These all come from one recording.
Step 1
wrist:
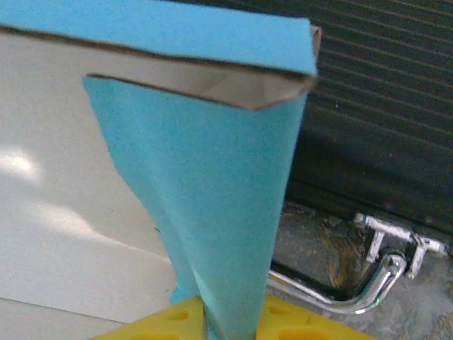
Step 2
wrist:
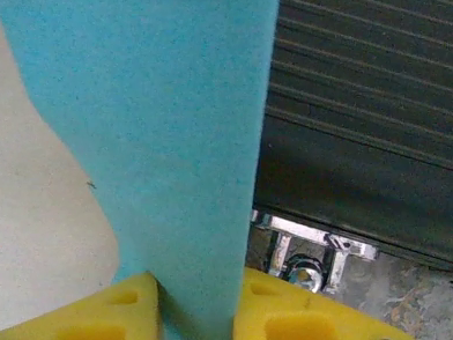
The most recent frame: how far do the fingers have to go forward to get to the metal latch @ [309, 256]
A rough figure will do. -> About 2 centimetres.
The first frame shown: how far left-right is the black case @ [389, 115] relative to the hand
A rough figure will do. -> Right: 5 centimetres.
